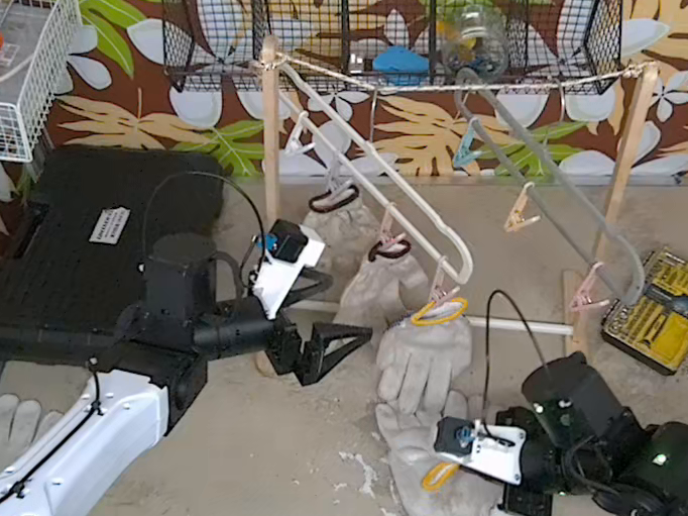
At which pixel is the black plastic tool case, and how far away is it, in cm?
(84, 244), 105.5 cm
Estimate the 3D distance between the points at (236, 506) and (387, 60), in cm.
59.8
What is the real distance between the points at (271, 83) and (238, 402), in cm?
45.3
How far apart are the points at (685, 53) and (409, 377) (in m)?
0.625
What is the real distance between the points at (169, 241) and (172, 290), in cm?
5.6
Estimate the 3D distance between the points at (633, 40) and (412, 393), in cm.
59.3
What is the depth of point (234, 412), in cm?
99.7
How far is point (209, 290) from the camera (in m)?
0.686
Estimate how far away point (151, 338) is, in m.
0.676
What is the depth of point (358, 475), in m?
0.919
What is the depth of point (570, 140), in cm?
120.3
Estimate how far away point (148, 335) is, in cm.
67.5
